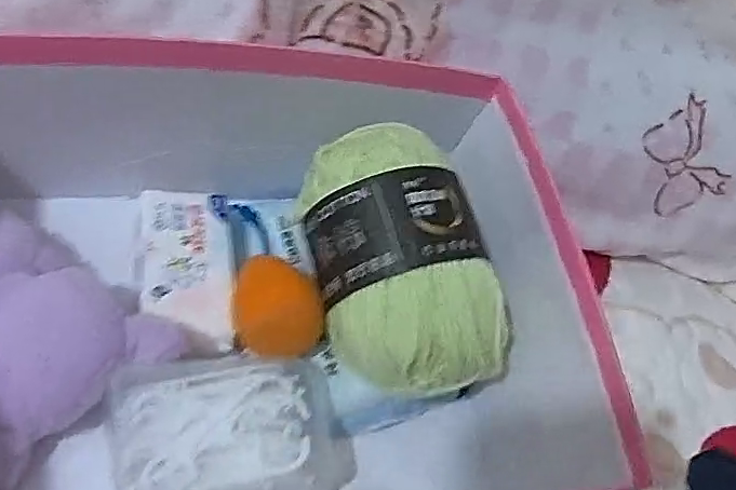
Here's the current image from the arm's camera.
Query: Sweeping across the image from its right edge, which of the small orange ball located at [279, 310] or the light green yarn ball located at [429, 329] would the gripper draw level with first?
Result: the light green yarn ball
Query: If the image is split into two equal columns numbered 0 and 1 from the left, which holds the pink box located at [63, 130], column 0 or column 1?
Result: column 0
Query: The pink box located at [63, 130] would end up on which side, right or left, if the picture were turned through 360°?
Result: left
